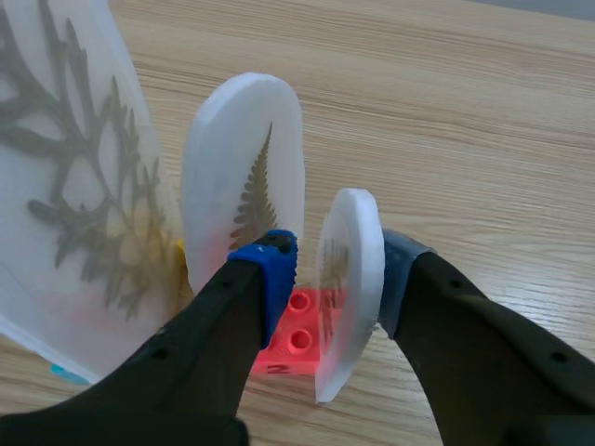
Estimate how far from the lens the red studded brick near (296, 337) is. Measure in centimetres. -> 13.4 cm
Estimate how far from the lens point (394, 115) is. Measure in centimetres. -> 25.3 cm
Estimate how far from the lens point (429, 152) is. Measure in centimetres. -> 23.7 cm
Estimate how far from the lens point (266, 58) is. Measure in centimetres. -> 27.8 cm
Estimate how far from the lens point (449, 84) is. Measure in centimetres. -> 28.1 cm
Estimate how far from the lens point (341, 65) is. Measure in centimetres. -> 28.1 cm
